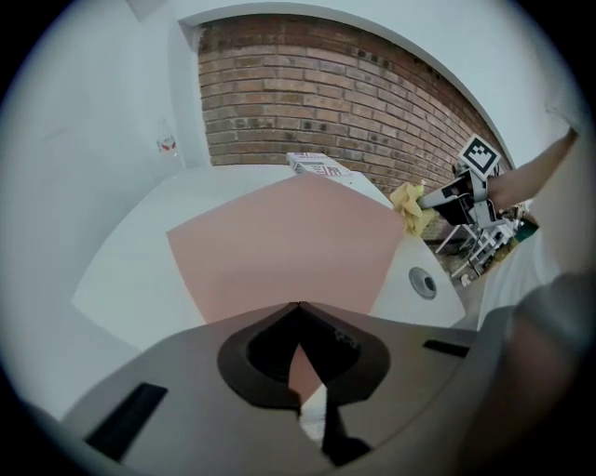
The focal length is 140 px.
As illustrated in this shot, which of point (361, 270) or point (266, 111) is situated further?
point (266, 111)

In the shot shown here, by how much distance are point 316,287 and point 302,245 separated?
5.0 centimetres

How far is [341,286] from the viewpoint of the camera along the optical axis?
0.455ft

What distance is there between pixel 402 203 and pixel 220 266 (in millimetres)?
331

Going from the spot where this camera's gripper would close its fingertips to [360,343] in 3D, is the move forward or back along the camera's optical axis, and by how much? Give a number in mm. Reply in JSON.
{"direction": "back", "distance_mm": 59}

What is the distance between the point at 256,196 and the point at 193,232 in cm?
11.1

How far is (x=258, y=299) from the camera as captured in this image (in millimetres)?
122

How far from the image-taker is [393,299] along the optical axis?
0.176m

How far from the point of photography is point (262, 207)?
20.1 cm

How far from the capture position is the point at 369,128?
1.908ft

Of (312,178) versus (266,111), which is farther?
(266,111)

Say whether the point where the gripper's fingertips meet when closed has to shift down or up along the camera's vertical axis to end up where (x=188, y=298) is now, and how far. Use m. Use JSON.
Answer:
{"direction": "down", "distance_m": 0.030}

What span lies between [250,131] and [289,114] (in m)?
0.201

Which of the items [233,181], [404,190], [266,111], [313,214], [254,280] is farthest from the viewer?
[266,111]

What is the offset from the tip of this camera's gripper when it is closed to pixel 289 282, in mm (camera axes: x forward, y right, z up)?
(26, -16, 7)

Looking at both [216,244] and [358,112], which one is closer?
[216,244]

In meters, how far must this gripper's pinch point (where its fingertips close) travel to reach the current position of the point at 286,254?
0.058

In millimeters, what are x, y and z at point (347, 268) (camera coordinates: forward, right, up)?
(151, 57, -36)

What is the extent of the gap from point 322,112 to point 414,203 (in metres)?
0.611

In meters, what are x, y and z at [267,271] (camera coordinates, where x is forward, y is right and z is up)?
(0.140, -0.030, -0.036)

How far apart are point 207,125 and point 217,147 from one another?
12.5cm

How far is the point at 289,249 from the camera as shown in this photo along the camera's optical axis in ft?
0.513

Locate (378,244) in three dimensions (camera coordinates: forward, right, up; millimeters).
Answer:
(179, 112, -12)

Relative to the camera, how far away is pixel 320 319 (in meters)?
0.075

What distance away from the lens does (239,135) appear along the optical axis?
1.869 ft

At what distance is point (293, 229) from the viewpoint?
0.585 ft

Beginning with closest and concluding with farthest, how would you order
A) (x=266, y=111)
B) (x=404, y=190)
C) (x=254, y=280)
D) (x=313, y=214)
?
(x=254, y=280)
(x=313, y=214)
(x=404, y=190)
(x=266, y=111)
